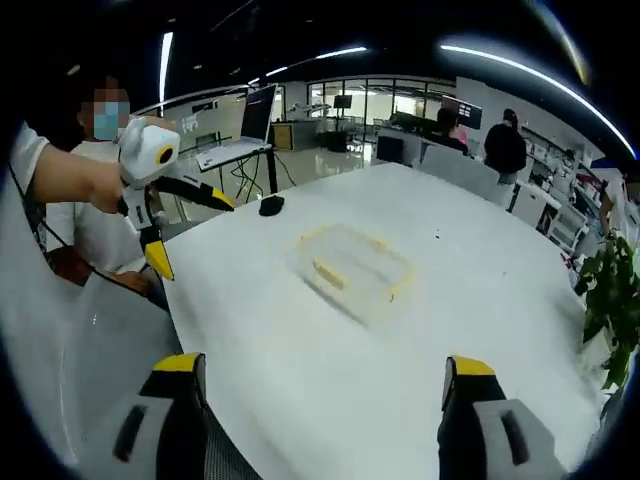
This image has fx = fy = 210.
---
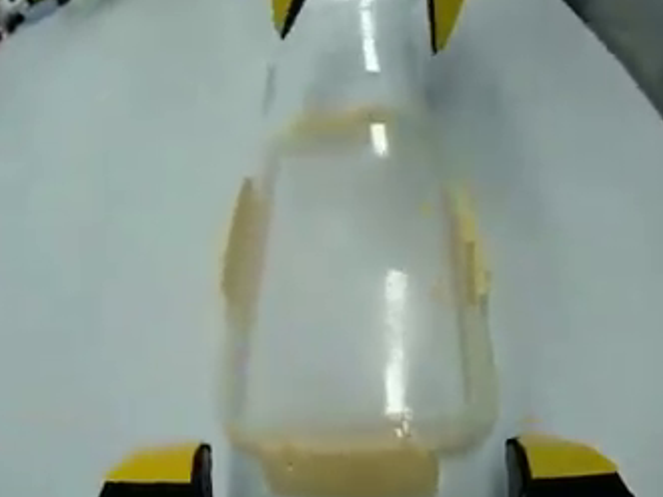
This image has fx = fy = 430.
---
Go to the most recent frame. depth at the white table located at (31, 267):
0.231 m.
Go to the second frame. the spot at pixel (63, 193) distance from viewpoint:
0.267 m.
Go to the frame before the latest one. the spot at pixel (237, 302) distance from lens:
0.334 m.
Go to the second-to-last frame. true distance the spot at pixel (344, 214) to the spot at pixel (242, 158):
0.424 m.
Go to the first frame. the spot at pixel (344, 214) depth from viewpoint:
0.568 m.
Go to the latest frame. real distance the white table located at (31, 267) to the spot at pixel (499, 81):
0.344 m.
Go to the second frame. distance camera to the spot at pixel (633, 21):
0.288 m.
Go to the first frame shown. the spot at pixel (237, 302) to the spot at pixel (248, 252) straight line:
0.137 m.
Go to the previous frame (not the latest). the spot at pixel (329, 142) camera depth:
4.584 m.
